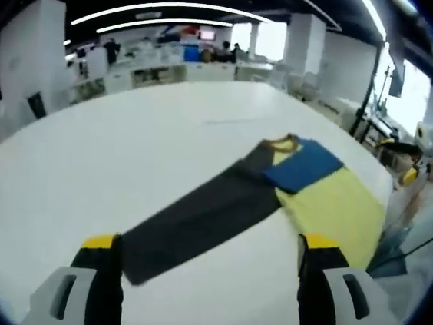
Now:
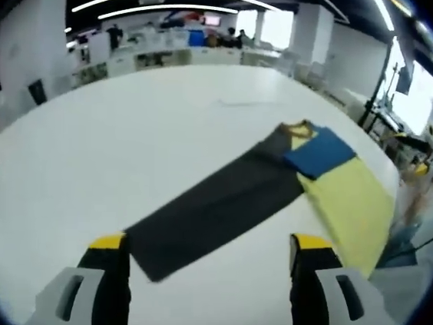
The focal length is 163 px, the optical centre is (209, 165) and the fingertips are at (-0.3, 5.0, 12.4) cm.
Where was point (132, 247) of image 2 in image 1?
[124, 251]
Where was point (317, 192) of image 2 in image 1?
[295, 206]
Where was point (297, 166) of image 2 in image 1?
[276, 181]
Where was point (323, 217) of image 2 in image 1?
[301, 230]
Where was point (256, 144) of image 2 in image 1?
[236, 162]
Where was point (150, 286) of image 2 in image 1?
[135, 289]
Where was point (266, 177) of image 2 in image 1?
[245, 193]
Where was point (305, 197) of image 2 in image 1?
[283, 212]
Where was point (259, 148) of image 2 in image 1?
[239, 166]
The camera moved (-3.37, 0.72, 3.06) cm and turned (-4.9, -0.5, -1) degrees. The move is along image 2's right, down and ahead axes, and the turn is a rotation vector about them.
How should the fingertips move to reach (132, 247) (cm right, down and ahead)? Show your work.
In image 1: (124, 251)
Lens distortion: too large to triangulate
Depth ≈ 18.8 cm
Right of the camera ≈ -10.7 cm
Down from the camera ≈ 11.4 cm
Offset = (right, down, depth) - fingertips = (-10.7, 11.4, 18.8) - (-0.3, 5.0, 12.4) = (-10.4, 6.4, 6.4) cm
Between the fingers? no
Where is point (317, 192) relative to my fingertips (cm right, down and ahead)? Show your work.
In image 1: (295, 206)
Lens distortion: too large to triangulate
Depth ≈ 26.7 cm
Right of the camera ≈ 21.2 cm
Down from the camera ≈ 5.3 cm
Offset = (right, down, depth) - fingertips = (21.2, 5.3, 26.7) - (-0.3, 5.0, 12.4) = (21.5, 0.3, 14.3) cm
Between the fingers? no
